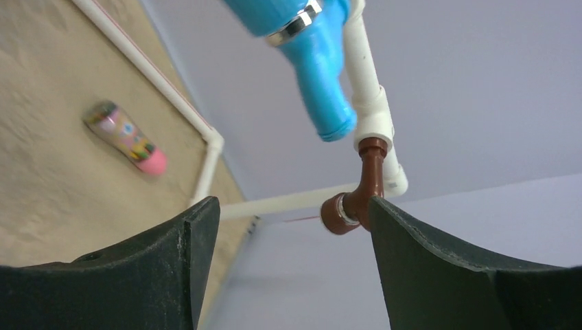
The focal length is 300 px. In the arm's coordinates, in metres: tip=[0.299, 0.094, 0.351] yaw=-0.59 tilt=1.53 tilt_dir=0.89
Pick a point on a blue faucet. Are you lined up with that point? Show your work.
Blue faucet: pixel (316, 62)
Going straight down, the gripper lands: left of the picture
Error right in the picture ≈ -0.039 m (measured in the arm's xy plane; from this camera angle, the point appears right of the landing spot)
Error up in the picture ≈ 0.044 m
Picture right, in the arm's axes = (cos(yaw), sin(yaw)) = (cos(-0.59), sin(-0.59)) = (0.831, -0.556)
Picture up, in the arm's axes = (-sin(yaw), cos(yaw)) = (0.556, 0.831)
Move = error right × picture right + error up × picture up = -0.039 × (0.831, -0.556) + 0.044 × (0.556, 0.831) = (-0.008, 0.058) m
New position = tip + move = (0.299, 0.094) + (-0.008, 0.058) = (0.291, 0.152) m
Length of the move = √((-0.008)² + 0.058²) = 0.059 m
Lined up (within 0.02 m)? 0.059 ≥ 0.02, so no
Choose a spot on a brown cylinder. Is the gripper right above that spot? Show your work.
Brown cylinder: pixel (371, 172)
Going straight down, the gripper lands: left of the picture
Error right in the picture ≈ 0.115 m
Error up in the picture ≈ 0.076 m
Picture right, in the arm's axes = (cos(yaw), sin(yaw)) = (cos(-0.59), sin(-0.59)) = (0.831, -0.556)
Picture up, in the arm's axes = (-sin(yaw), cos(yaw)) = (0.556, 0.831)
Move = error right × picture right + error up × picture up = 0.115 × (0.831, -0.556) + 0.076 × (0.556, 0.831) = (0.138, -0.001) m
New position = tip + move = (0.299, 0.094) + (0.138, -0.001) = (0.437, 0.093) m
Length of the move = √(0.138² + (-0.001)²) = 0.138 m
Lined up (within 0.02 m)? 0.138 ≥ 0.02, so no
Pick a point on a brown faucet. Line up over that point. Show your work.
Brown faucet: pixel (357, 202)
Going straight down, the gripper lands: left of the picture
Error right in the picture ≈ 0.117 m
Error up in the picture ≈ 0.050 m
Picture right, in the arm's axes = (cos(yaw), sin(yaw)) = (cos(-0.59), sin(-0.59)) = (0.831, -0.556)
Picture up, in the arm's axes = (-sin(yaw), cos(yaw)) = (0.556, 0.831)
Move = error right × picture right + error up × picture up = 0.117 × (0.831, -0.556) + 0.050 × (0.556, 0.831) = (0.125, -0.024) m
New position = tip + move = (0.299, 0.094) + (0.125, -0.024) = (0.424, 0.070) m
Length of the move = √(0.125² + (-0.024)²) = 0.127 m
Lined up before the move (within 0.02 m)? 0.127 ≥ 0.02, so no
